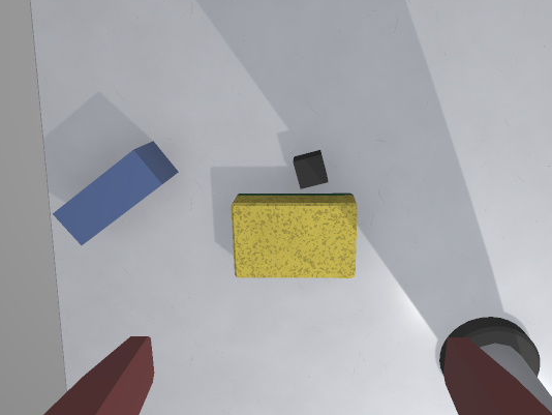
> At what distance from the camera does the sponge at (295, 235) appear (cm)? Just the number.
37.2
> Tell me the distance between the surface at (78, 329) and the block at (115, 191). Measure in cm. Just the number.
18.0
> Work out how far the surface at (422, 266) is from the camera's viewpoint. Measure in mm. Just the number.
407
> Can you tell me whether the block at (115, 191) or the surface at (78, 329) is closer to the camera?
block at (115, 191)
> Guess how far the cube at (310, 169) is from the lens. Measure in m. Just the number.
0.364
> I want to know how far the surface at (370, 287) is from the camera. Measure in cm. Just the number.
41.7
